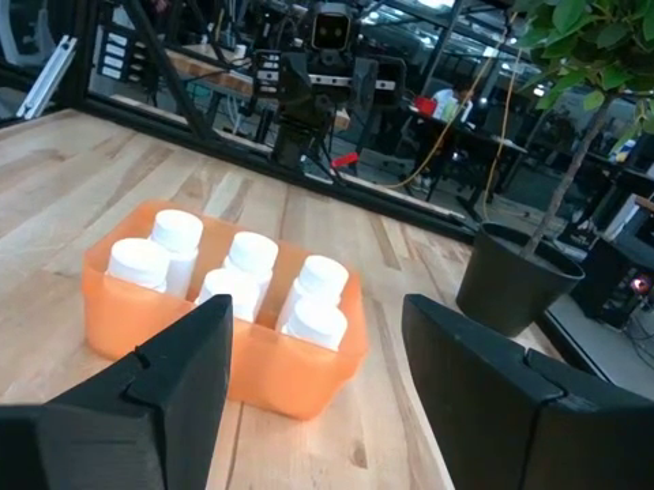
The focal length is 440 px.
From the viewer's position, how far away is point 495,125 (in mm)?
4348

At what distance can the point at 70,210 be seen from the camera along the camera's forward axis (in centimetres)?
41.6

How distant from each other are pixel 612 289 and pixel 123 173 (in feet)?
12.11

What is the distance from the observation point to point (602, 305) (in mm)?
3416

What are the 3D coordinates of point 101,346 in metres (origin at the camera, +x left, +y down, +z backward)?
(0.144, 0.065, -0.271)

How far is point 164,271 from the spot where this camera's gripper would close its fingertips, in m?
0.18

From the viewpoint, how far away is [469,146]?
4.37m

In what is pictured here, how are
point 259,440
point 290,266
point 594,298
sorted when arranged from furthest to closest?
point 594,298, point 290,266, point 259,440

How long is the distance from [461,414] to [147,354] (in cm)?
5.6

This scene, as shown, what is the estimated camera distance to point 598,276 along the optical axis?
138.87 inches

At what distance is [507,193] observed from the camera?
15.119 ft

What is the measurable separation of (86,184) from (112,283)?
288mm

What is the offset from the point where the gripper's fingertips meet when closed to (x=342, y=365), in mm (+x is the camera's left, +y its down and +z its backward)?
(-8, 54, -158)

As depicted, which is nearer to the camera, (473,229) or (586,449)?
(586,449)

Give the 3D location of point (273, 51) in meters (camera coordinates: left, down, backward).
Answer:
(0.066, -0.236, -0.533)

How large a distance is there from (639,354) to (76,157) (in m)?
3.68

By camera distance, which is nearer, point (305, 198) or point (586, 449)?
point (586, 449)

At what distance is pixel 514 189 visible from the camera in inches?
181.22

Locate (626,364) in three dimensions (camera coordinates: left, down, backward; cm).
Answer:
(-187.5, 75.2, -295.7)

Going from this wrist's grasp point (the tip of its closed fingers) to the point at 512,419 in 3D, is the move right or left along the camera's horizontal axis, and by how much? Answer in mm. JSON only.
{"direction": "right", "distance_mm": 26}

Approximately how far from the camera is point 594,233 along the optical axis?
4.18 m

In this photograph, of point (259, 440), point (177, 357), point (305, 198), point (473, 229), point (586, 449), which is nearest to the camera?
point (586, 449)

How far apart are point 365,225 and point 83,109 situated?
0.49 metres

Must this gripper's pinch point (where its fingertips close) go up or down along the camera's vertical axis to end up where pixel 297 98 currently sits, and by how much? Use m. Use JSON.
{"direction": "up", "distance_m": 0.195}

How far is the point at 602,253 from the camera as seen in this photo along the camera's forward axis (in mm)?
3559

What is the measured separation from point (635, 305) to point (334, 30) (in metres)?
3.69

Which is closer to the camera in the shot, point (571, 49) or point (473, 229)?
point (571, 49)
